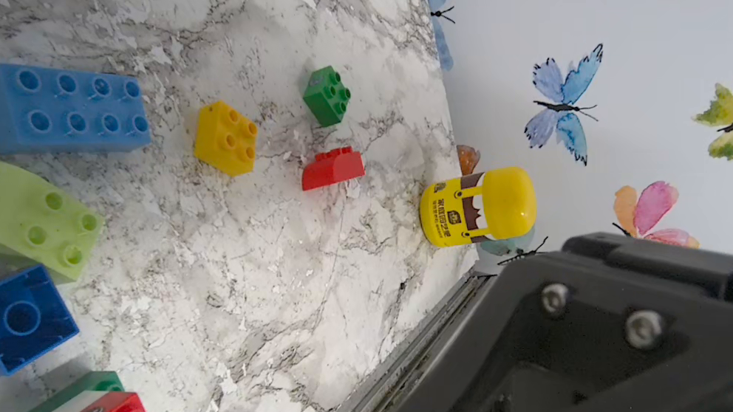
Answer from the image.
Checking: how far is the blue brick at pixel (55,111) from my camera right now? Use cm. Answer: about 22.4 centimeters
How much does the yellow-lidded jar measure along its longest side? Use cm. Answer: about 12.7 centimeters
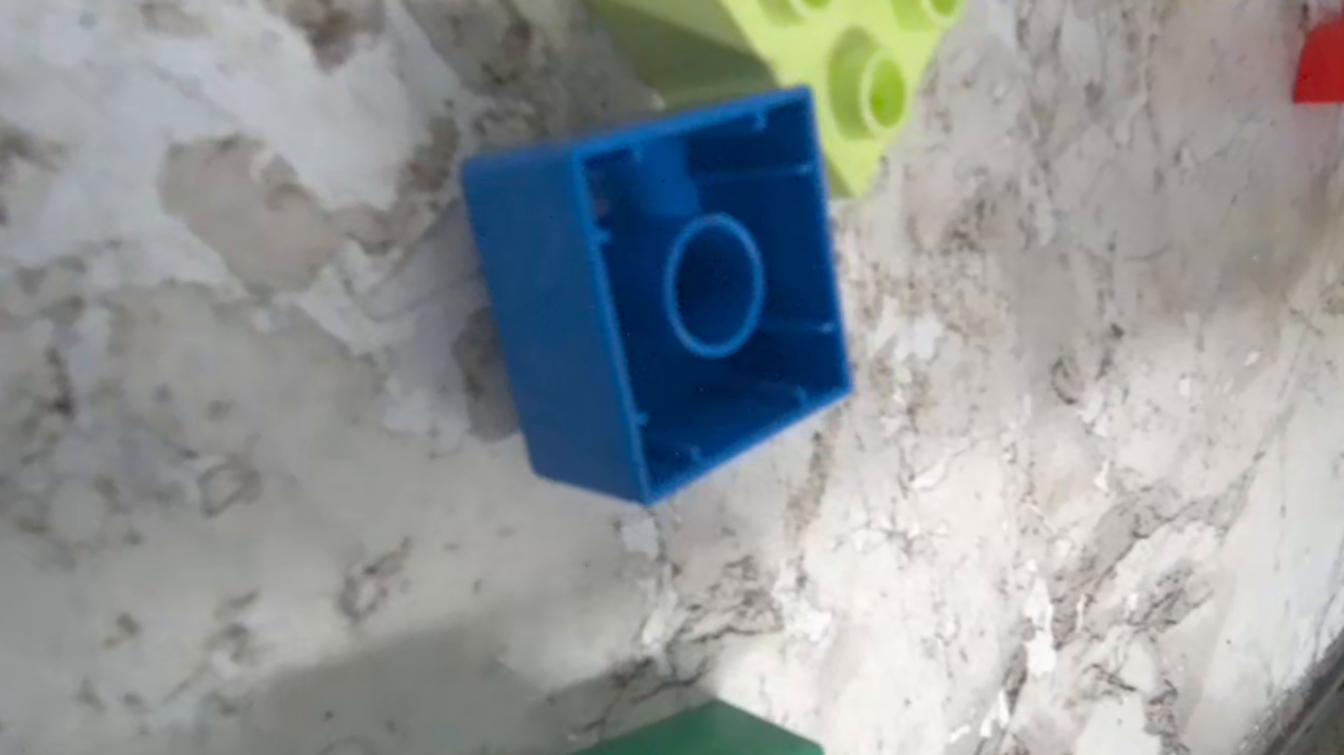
Checking: how far is the blue brick at pixel (656,251) from my camera right now? Use cm. Answer: about 10.0 centimeters
